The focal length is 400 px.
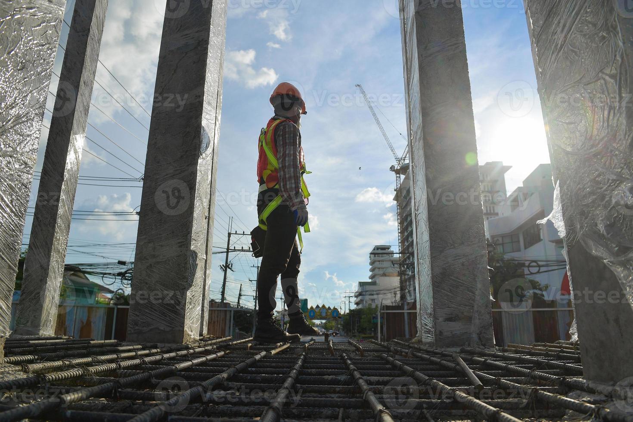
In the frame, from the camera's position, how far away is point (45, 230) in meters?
5.64

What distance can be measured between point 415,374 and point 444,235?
8.11 feet

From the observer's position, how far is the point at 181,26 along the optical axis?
16.5ft

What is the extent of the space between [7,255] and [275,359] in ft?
5.39

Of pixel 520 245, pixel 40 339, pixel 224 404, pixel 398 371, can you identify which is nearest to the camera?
pixel 224 404

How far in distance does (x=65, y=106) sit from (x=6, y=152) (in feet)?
16.1

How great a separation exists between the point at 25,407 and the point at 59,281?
18.7 ft

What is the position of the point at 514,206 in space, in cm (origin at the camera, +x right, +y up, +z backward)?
(2998, 75, -6112)

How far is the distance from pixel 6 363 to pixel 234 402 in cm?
137

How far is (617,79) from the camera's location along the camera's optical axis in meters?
1.40

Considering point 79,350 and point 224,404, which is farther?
point 79,350

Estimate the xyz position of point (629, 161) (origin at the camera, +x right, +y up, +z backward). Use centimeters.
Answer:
(104, 16, -134)

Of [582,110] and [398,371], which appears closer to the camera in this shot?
[582,110]

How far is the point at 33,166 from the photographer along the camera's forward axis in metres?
2.11

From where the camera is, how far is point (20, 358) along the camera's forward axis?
2172mm

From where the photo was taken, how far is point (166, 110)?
462 cm

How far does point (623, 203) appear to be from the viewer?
4.52 feet

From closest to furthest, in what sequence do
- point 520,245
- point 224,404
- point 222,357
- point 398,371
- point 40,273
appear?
point 224,404, point 398,371, point 222,357, point 40,273, point 520,245

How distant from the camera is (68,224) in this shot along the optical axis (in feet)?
19.7

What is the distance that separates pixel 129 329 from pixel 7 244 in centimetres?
238

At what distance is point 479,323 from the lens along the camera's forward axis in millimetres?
4027

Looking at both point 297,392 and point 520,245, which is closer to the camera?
point 297,392

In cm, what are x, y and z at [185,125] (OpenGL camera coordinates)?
(-147, 96, -453)
